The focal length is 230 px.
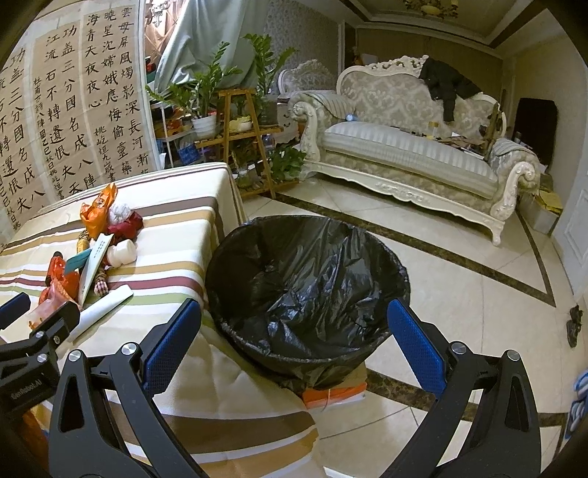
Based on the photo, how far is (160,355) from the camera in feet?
0.212

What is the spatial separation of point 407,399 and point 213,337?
72.7 centimetres

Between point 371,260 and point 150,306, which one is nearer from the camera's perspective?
point 150,306

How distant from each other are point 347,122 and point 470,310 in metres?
1.449

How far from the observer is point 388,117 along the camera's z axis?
1643 mm

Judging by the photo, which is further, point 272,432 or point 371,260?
point 371,260

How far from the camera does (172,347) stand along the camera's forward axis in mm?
75

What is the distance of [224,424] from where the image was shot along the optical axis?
0.130 m

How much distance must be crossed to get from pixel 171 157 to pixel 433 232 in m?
1.796

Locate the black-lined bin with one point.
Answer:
(308, 294)

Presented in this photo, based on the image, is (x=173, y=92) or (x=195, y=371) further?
(x=173, y=92)

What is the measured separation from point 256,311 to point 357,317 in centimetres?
16.3

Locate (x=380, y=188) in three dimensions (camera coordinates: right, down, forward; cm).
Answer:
(59.7, -34.3, 147.6)

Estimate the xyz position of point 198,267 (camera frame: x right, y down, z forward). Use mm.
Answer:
(-97, 30, 213)

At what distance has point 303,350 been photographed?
0.235 meters

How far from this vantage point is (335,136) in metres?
1.428

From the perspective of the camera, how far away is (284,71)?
2.482m

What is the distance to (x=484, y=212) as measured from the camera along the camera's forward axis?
1106 millimetres
